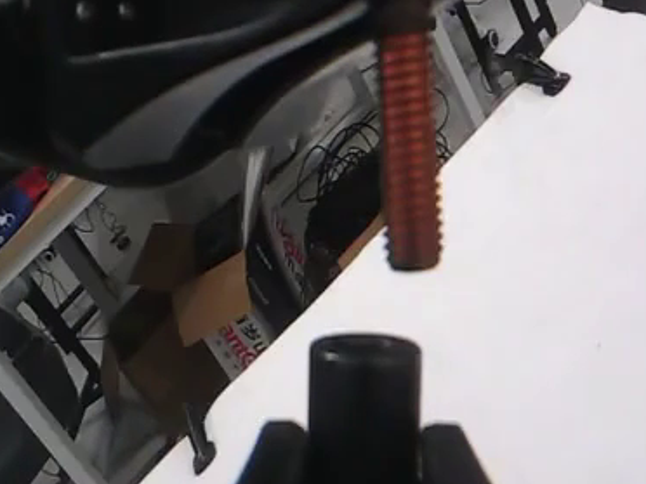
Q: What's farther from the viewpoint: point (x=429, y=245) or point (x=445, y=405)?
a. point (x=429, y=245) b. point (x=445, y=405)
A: b.
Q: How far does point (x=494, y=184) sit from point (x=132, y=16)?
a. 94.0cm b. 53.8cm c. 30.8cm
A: b.
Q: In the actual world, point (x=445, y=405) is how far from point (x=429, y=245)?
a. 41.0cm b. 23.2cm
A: a.
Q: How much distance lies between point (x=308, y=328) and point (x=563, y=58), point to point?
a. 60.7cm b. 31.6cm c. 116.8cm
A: b.
